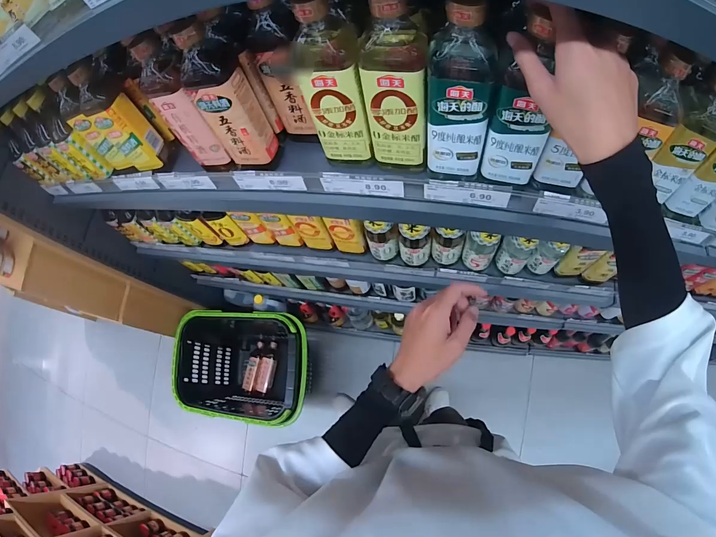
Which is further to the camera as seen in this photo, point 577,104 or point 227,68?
point 227,68

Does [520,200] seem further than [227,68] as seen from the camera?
Yes

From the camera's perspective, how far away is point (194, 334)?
4.243 feet

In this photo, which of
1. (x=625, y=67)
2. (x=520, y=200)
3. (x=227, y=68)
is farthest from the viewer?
(x=520, y=200)

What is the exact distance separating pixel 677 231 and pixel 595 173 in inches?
11.42

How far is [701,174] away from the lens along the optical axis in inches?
10.93

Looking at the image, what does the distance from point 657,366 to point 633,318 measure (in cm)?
5.4

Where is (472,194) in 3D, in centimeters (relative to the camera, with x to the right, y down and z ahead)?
(13.2, -8.7, 40.6)

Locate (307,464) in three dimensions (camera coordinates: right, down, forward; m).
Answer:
(-0.064, 0.232, 0.391)

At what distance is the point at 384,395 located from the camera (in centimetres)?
39.3

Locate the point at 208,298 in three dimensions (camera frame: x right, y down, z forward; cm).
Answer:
(-54.8, 10.7, 126.4)

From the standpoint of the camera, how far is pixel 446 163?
1.320 feet

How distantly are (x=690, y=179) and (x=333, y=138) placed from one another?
442mm

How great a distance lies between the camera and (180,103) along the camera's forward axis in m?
0.360

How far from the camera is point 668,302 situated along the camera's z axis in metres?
0.236

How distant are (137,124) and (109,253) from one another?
0.552m

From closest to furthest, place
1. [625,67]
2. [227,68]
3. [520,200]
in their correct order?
[625,67], [227,68], [520,200]

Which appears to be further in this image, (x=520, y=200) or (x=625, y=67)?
(x=520, y=200)

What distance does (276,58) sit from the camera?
0.353 metres

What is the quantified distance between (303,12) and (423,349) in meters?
0.365

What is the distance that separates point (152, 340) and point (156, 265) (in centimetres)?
97.1

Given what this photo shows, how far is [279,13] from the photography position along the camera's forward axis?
0.299 metres

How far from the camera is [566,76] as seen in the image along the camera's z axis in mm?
200
